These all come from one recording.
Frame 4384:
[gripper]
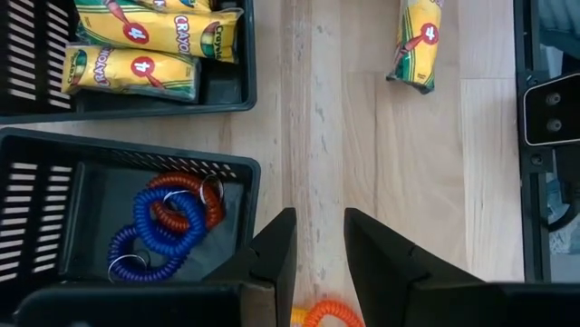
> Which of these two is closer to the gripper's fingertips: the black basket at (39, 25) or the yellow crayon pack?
yellow crayon pack
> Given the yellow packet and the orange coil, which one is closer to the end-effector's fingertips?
orange coil
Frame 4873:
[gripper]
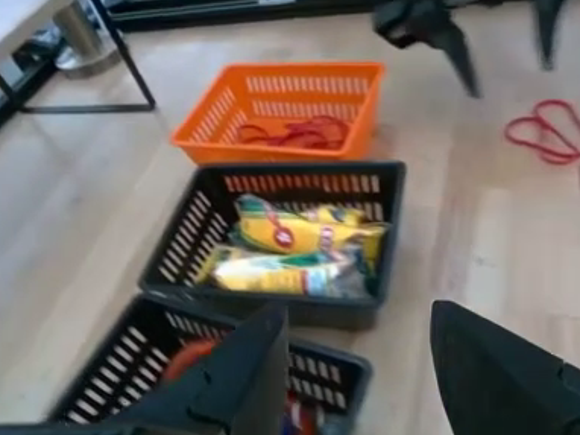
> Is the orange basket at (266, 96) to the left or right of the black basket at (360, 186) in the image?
left
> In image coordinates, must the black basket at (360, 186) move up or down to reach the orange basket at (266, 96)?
up
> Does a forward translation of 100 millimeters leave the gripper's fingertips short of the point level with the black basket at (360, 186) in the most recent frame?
Yes
